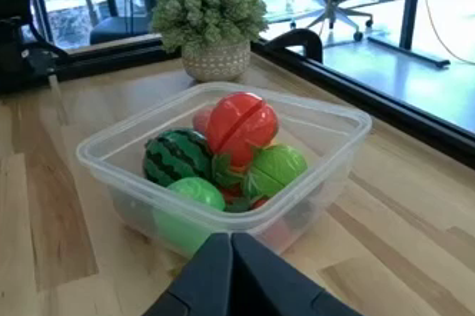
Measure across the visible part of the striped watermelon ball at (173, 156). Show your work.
Physical span ~ 5.4 cm
Opposite edges: (143, 161), (210, 151)
Span in pixels = sqrt((210 - 143)**2 + (161 - 151)**2) = 68 px
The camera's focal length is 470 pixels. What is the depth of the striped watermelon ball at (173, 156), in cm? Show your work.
Depth = focal length * physical span / span in pixels = 470 * 5.4 / 68 = 37.3 cm
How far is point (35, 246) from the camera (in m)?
0.361
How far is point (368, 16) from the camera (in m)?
3.761
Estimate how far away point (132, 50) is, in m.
0.778
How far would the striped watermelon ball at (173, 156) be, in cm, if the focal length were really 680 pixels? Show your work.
Depth = focal length * physical span / span in pixels = 680 * 5.4 / 68 = 54.0 cm
